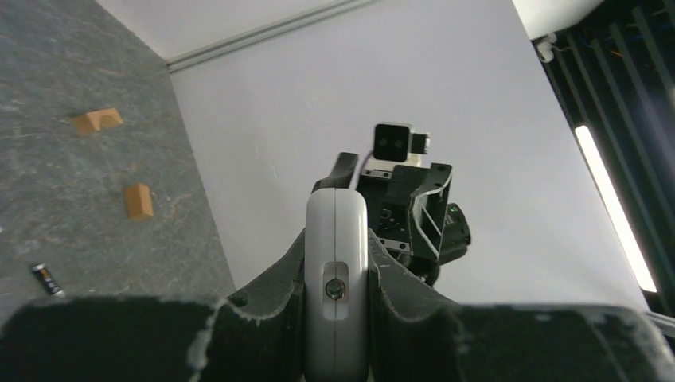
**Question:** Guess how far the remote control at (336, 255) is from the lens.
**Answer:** 8.9 centimetres, roughly.

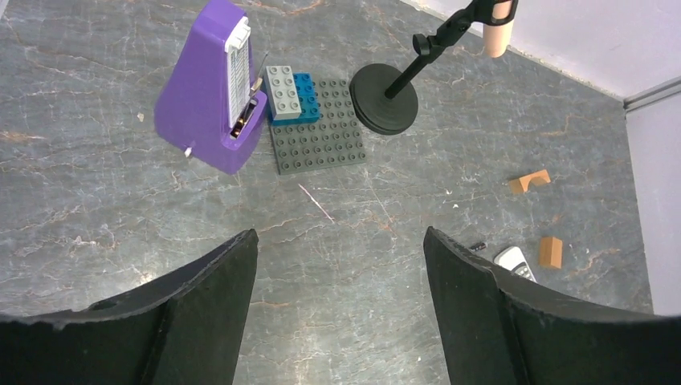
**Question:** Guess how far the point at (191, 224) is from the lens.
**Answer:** 39.3 centimetres, roughly.

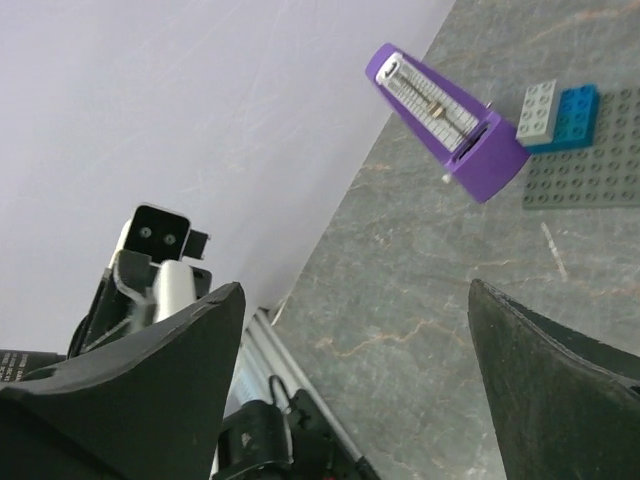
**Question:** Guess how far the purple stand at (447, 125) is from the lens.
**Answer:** 45.1 centimetres, roughly.

